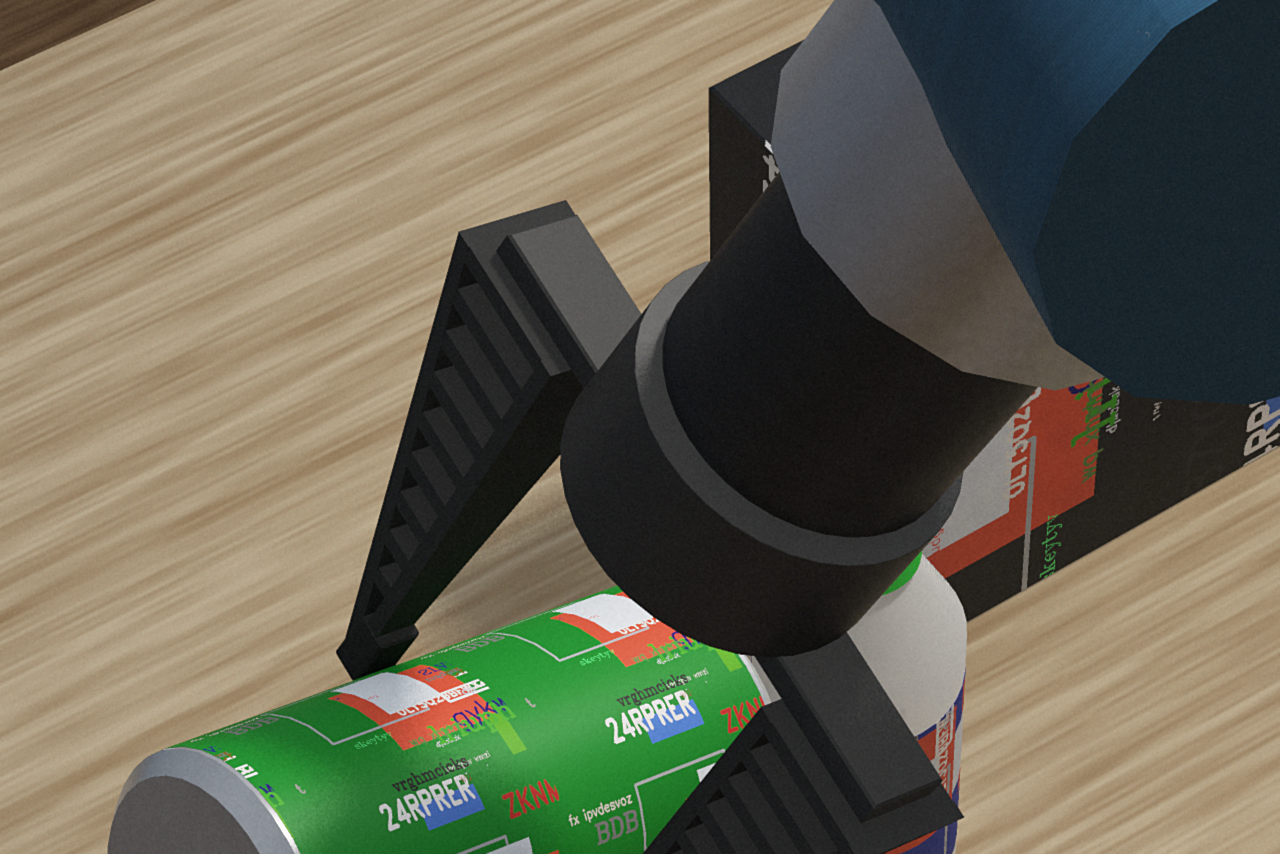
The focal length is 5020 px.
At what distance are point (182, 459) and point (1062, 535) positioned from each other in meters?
0.253

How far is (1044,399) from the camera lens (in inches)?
52.73

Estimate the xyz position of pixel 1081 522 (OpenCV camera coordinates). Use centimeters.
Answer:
(12.3, 2.7, 139.3)

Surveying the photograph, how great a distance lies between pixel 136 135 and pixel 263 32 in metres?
0.057

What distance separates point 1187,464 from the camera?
1407 mm

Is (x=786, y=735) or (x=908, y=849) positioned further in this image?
(x=908, y=849)

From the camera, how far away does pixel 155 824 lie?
93.0 cm

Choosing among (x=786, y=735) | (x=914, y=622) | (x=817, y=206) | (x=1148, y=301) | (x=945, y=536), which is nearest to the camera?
(x=1148, y=301)

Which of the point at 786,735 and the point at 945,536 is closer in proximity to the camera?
the point at 786,735

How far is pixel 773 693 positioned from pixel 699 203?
10.79 inches

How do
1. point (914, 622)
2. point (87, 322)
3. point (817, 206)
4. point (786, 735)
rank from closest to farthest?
1. point (817, 206)
2. point (786, 735)
3. point (914, 622)
4. point (87, 322)

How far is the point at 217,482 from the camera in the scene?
1.430 metres

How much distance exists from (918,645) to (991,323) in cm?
47.3

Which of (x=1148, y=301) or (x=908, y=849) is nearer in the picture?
(x=1148, y=301)

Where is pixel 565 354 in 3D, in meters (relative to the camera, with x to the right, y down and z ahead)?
(-0.013, -0.013, 0.888)

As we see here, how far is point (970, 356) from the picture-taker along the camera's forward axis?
2.570 feet

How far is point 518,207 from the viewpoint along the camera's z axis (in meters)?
1.498

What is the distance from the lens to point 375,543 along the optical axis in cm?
95.0

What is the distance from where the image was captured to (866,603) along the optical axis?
0.862 metres

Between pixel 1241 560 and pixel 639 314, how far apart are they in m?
0.540

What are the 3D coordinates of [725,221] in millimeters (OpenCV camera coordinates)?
(22, -53, 1285)

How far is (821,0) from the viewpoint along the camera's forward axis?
1553 mm

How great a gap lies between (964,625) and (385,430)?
0.792ft
